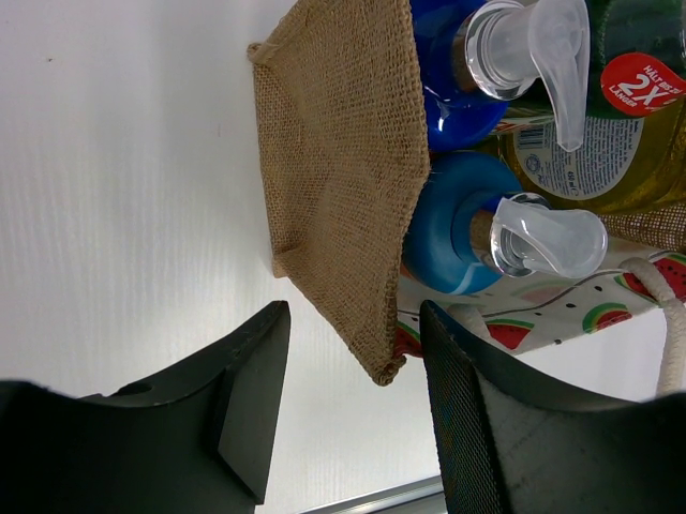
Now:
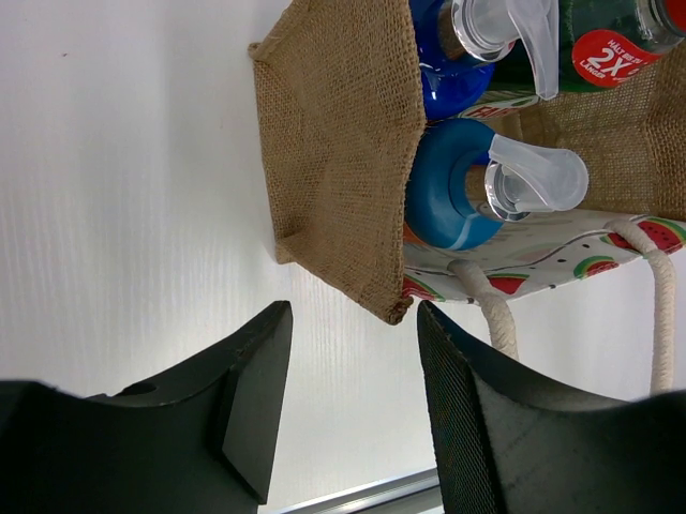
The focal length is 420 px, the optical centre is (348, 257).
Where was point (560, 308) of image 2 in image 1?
hidden
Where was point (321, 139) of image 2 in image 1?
[321, 155]
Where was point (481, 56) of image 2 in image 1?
[496, 92]
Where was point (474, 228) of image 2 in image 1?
[476, 276]
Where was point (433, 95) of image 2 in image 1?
[440, 126]
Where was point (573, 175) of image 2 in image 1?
[591, 238]
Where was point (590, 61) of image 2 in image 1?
[621, 87]
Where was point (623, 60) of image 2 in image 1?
[659, 89]
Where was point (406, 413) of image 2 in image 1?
[403, 426]
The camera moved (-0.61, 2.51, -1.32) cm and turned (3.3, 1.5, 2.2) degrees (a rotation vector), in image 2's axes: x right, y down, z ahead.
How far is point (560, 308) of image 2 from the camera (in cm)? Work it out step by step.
In image 1: hidden, so can't triangulate
Depth ~ 40.6 cm
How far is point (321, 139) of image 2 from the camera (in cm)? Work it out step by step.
In image 1: (321, 155)
Lens distortion: small
Without the rotation = (321, 155) rotated by (-3.3, -1.5, -2.2) degrees = (307, 181)
Disparity in y = 181 - 139 = 42 px
Pixels from centre = 181 - 257 = -76 px
Depth = (focal length * move down - pixels from centre * move ahead) / disparity = (420 * 2.51 - (-76) * (-1.32)) / 42 = (1054.2 - 100.32) / 42 = 953.88 / 42 = 22.7 cm
